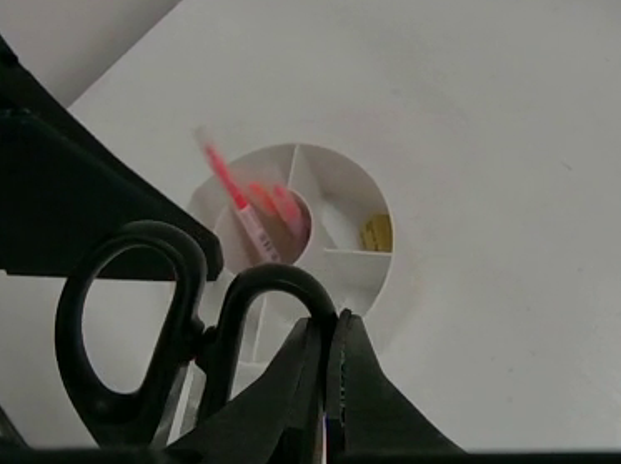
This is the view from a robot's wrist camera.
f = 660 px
The spot at (x=212, y=44) is at a depth of 62 cm.
Measured from the camera, the spot at (x=305, y=5) is 61 cm away.
In terms of distance to the camera, between the spot at (x=533, y=9) and the spot at (x=305, y=371) the larger belongs to the spot at (x=533, y=9).
The spot at (x=536, y=188) lies at roughly 47 cm from the camera.
The actual distance between the spot at (x=305, y=5) and the spot at (x=99, y=321) is close to 33 cm.
